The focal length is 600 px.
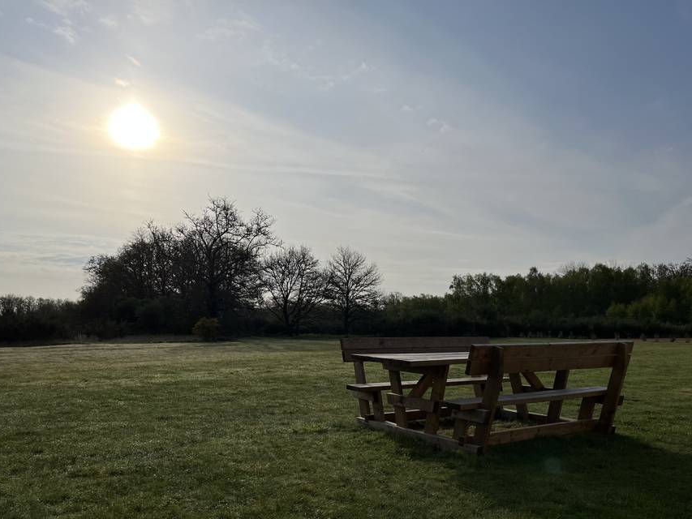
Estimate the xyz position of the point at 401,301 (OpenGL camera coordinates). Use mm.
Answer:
(6739, -5049, -71990)

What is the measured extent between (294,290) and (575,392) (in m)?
53.1

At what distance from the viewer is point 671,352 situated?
26.3 metres

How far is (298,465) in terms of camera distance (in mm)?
5575

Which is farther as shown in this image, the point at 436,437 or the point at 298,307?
the point at 298,307

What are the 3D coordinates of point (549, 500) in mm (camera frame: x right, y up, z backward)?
(1582, -1877, -4649)

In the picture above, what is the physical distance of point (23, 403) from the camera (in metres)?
9.21

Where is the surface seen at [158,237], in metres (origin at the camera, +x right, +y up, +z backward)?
(-17.29, 2.05, -54.87)

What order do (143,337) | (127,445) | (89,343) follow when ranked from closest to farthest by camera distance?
(127,445)
(89,343)
(143,337)

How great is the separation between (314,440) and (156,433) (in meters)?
1.90

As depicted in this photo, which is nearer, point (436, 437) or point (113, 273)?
point (436, 437)

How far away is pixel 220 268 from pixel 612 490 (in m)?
47.9

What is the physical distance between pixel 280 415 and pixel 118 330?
123ft

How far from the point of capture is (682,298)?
5524 cm

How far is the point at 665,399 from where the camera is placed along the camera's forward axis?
10.4 m

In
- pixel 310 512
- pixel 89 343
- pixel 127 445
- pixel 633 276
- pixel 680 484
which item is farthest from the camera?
pixel 633 276

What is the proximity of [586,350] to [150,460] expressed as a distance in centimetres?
489

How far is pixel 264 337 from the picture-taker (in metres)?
48.8

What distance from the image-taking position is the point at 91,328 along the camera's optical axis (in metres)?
40.4

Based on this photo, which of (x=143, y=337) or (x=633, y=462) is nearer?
(x=633, y=462)

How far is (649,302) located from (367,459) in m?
56.5

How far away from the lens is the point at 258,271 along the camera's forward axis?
52848mm

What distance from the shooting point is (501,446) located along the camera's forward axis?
6.36m
